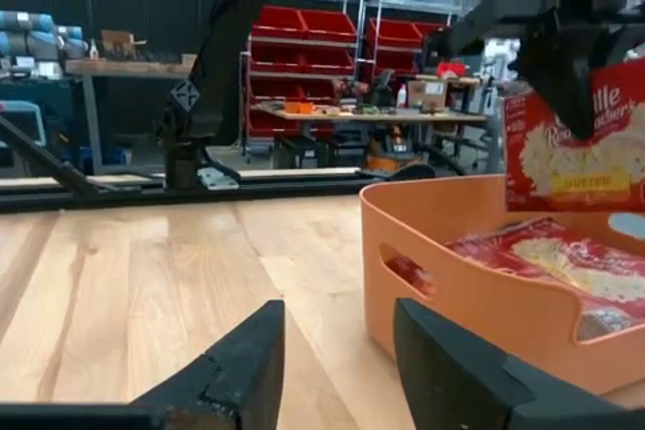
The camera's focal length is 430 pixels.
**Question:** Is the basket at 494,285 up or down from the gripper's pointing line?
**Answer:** Down

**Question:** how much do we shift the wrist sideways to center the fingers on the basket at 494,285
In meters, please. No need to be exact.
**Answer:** Right by 0.09 meters

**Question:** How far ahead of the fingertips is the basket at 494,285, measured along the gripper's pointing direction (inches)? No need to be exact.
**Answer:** About 4 inches

